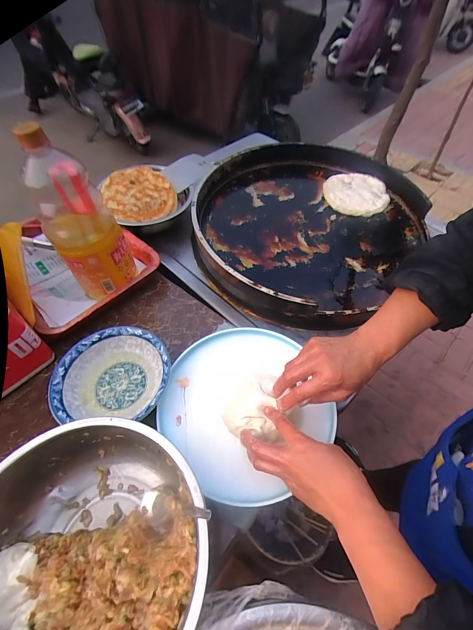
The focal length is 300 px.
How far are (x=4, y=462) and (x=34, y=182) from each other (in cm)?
36.3

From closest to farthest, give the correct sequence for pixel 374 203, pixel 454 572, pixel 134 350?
1. pixel 454 572
2. pixel 134 350
3. pixel 374 203

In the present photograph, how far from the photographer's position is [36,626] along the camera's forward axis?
1.003 feet

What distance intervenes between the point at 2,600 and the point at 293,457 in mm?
340

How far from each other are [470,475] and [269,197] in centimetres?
68.4

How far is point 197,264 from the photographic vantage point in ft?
2.242

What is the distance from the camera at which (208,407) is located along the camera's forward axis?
0.465 m

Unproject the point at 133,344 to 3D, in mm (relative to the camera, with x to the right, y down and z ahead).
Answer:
(-175, 50, 507)

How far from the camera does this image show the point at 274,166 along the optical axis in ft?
2.816

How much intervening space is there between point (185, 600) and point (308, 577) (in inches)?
32.03

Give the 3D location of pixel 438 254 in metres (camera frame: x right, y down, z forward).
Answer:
(0.237, -0.071, 0.351)

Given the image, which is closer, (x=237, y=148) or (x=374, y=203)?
(x=374, y=203)

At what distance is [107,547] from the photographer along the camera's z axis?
0.324 meters

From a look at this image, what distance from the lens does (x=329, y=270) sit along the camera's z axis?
25.32 inches

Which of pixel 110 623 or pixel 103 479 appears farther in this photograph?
pixel 103 479

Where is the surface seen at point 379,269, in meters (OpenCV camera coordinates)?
(0.307, -0.098, 0.643)

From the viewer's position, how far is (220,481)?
0.388 meters

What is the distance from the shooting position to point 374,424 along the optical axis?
1.119m

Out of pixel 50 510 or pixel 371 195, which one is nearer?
pixel 50 510

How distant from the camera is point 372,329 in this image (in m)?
0.380

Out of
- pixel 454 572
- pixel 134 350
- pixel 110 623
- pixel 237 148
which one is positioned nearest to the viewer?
pixel 110 623

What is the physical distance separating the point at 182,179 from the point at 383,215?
0.524 meters

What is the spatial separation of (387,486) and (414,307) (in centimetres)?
78.0
